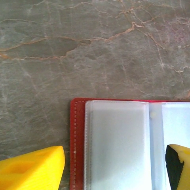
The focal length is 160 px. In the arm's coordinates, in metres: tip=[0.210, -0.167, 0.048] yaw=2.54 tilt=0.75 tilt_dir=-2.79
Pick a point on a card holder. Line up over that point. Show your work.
Card holder: at (137, 130)
Spot straight below the gripper: (97, 145)
Gap right in the picture ≈ 0.036 m
Gap up in the picture ≈ 0.010 m
Picture right, in the arm's axes = (cos(yaw), sin(yaw)) = (cos(2.54), sin(2.54)) = (-0.824, 0.566)
Picture up, in the arm's axes = (-sin(yaw), cos(yaw)) = (-0.566, -0.824)
Move = gap right · picture right + gap up · picture up = 0.036 · (-0.824, 0.566) + 0.010 · (-0.566, -0.824) = (-0.035, 0.012) m
Goal = tip + move = (0.210, -0.167) + (-0.035, 0.012) = (0.175, -0.155) m
Distance to move = √((-0.035)² + 0.012²) = 0.037 m
Lined up already (within 0.02 m)? 0.037 ≥ 0.02, so no
